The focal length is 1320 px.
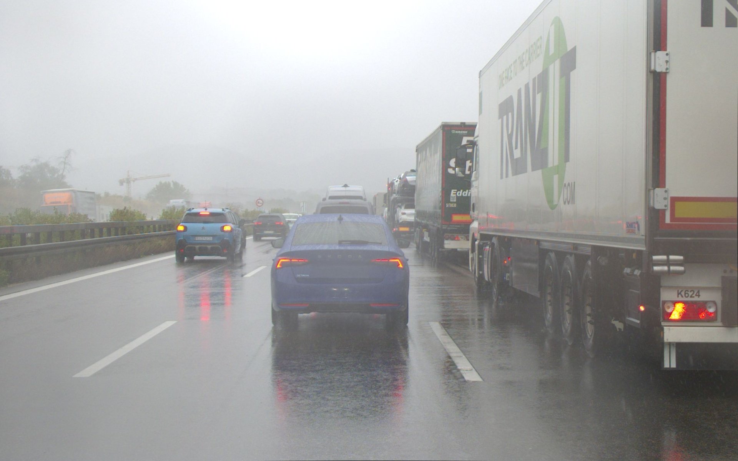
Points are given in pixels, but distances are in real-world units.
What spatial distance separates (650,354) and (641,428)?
1.82 feet

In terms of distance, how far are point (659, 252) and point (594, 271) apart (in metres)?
0.51

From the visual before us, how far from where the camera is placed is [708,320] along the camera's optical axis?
10.0 m

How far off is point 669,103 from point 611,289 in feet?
4.87

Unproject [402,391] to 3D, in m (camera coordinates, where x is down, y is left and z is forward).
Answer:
(1.97, -0.43, 15.74)

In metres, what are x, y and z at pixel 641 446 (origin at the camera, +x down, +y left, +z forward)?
(1.66, -2.07, 9.92)

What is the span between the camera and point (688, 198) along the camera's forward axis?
1013 cm

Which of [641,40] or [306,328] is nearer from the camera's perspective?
[641,40]

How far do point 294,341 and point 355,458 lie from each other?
5.09ft

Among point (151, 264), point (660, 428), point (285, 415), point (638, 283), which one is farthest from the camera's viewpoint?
point (151, 264)

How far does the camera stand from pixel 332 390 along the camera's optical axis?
15.7 meters

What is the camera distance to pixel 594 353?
10.1 m

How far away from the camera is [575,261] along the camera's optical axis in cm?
1014

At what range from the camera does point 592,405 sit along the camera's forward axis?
10077 mm

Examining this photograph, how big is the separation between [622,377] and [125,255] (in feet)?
98.1

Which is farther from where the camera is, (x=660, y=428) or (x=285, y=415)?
(x=285, y=415)

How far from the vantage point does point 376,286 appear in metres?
15.8

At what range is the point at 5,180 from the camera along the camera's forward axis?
21.3m

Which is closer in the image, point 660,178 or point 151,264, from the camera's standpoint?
point 660,178

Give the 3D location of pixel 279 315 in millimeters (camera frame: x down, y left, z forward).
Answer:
(1068, 1039, 15752)

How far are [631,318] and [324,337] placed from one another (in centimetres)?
618

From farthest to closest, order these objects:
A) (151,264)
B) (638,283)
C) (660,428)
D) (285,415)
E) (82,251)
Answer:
(151,264)
(82,251)
(285,415)
(638,283)
(660,428)

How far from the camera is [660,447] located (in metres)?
9.88
